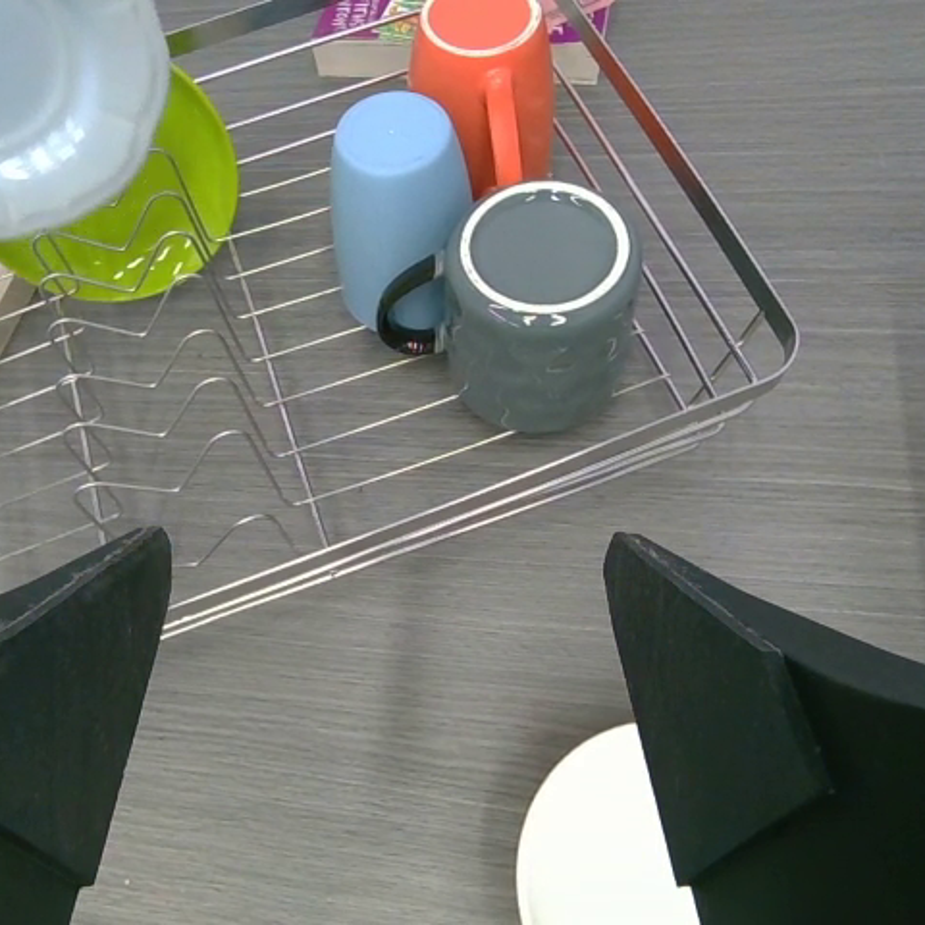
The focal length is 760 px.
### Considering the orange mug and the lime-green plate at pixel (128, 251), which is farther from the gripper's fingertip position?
The lime-green plate

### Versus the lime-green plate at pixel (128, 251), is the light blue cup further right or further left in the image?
Right

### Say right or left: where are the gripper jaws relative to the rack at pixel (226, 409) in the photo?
Right

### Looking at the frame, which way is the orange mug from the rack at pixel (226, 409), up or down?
Up

